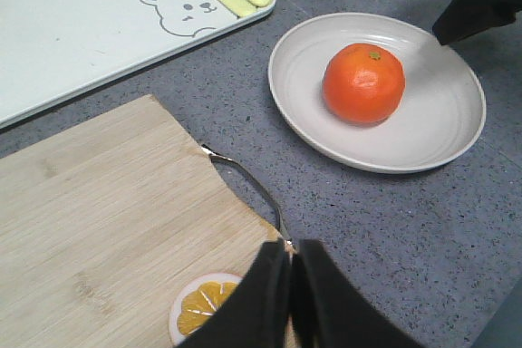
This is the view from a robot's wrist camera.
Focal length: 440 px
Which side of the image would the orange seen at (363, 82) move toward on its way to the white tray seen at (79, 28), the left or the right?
Left.
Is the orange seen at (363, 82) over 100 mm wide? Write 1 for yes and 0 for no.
0
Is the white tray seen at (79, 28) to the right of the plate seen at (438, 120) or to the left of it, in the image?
Left.
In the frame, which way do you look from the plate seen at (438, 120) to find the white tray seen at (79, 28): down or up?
Up.
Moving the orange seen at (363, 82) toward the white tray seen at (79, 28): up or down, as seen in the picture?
Up.
